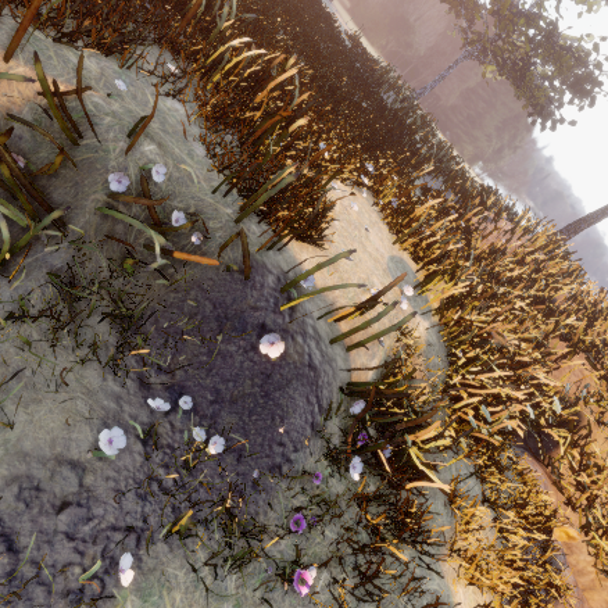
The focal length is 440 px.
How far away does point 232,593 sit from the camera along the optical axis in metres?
4.30

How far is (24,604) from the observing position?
325cm

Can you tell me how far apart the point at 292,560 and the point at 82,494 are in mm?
2240

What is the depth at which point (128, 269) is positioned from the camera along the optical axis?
5.04m

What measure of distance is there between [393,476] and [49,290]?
15.1 feet

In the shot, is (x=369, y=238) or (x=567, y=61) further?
(x=567, y=61)

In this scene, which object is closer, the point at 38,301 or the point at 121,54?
the point at 38,301

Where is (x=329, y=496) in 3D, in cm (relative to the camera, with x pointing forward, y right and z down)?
(517, 31, 217)

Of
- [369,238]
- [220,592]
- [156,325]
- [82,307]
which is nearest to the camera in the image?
[220,592]

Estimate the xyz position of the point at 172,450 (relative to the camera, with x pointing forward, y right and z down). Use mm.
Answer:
(4640, -1287, 1448)

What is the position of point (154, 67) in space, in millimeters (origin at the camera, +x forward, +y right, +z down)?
(5690, -1894, -3048)

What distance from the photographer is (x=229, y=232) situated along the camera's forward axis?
5.47 m

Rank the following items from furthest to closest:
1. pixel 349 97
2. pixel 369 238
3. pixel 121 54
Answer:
pixel 349 97
pixel 369 238
pixel 121 54

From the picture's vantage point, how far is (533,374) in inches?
453

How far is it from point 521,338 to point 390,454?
22.1 feet

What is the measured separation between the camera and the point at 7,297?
14.1 ft

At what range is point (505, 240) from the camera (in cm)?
1438

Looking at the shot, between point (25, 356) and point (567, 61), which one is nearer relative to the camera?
point (25, 356)

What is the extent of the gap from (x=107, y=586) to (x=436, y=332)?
22.7 ft

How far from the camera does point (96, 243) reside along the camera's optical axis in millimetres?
4803

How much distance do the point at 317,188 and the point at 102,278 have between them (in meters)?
3.85

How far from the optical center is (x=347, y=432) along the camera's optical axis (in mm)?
6109

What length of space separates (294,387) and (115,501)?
80.3 inches
